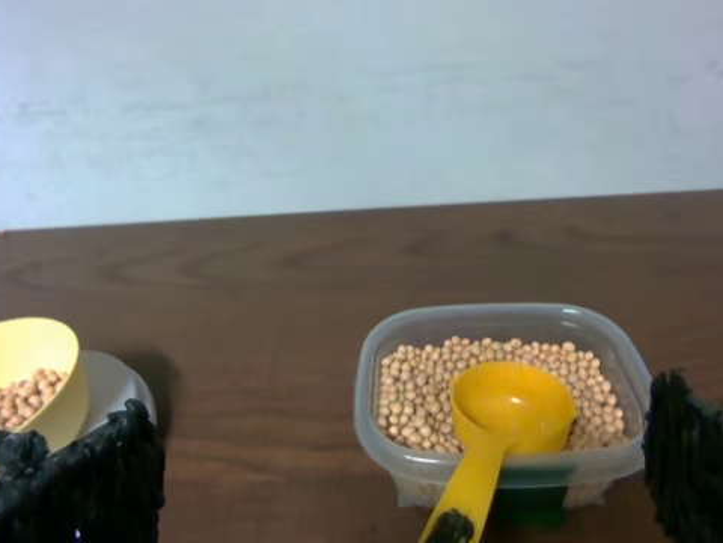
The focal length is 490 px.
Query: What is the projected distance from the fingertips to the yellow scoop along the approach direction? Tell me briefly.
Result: Around 15.5 centimetres forward.
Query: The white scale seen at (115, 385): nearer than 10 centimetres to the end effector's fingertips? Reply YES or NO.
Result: NO
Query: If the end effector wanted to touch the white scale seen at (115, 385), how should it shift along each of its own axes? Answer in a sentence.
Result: You'd move 19.2 centimetres left, 14.5 centimetres down and 20.3 centimetres forward.
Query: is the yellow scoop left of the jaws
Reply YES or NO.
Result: NO
